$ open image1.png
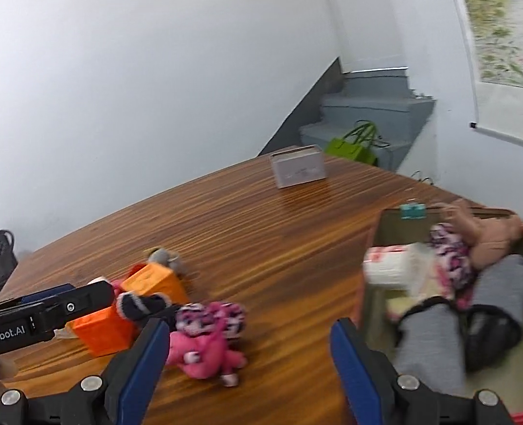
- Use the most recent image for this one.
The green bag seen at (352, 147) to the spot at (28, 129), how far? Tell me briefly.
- They're about 201.2 cm apart.
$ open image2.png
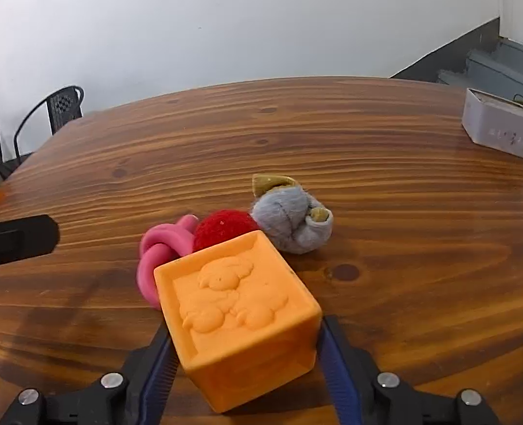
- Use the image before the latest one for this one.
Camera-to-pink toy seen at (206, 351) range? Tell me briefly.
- Somewhere near 22.6 cm.
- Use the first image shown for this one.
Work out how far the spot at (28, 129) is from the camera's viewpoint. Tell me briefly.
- The spot at (28, 129) sits about 150.8 cm away.
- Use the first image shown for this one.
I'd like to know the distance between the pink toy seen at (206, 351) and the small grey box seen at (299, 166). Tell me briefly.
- It comes to 46.5 cm.
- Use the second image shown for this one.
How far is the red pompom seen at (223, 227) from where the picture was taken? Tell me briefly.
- Its depth is about 15.2 cm.
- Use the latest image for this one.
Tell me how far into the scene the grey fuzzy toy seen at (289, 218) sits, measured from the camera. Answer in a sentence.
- The grey fuzzy toy seen at (289, 218) sits about 17.4 cm away.
